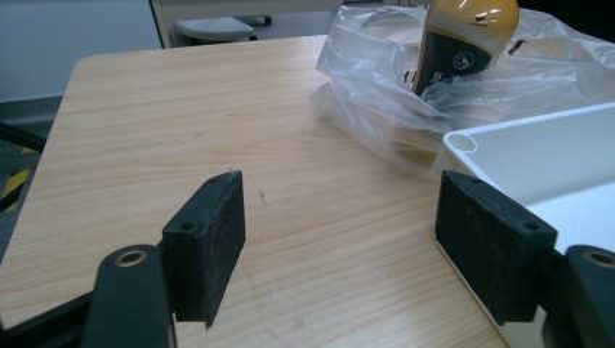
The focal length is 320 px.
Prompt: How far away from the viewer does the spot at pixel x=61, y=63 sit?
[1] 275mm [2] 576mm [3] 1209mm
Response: [3]

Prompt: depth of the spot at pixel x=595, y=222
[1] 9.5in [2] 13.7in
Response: [1]

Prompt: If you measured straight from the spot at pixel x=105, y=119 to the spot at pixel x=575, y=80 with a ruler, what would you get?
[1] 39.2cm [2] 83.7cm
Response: [1]

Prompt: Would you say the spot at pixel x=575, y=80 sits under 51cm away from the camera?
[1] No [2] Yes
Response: [2]

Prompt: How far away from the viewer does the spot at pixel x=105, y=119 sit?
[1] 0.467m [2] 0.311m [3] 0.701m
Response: [2]

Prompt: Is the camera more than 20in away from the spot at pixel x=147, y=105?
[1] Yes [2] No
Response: [2]

